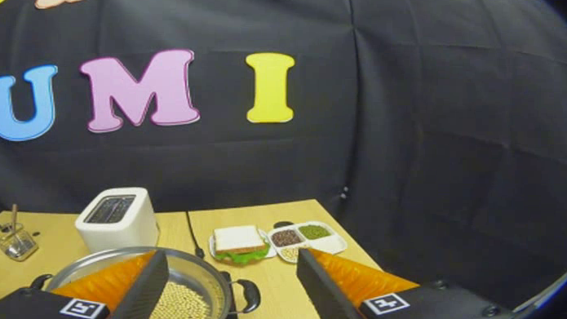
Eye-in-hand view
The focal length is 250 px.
The point at (353, 95) sits 789 millimetres from the camera.
In camera coordinates, the point at (308, 231) has a depth of 558 millimetres.
Looking through the camera, the point at (351, 90) is about 779 millimetres away.
Seen from the camera, the point at (97, 173) lies further off than the point at (134, 229) by about 201 millimetres.
Out of the point at (397, 285) and the point at (170, 154), closest to the camera is the point at (397, 285).
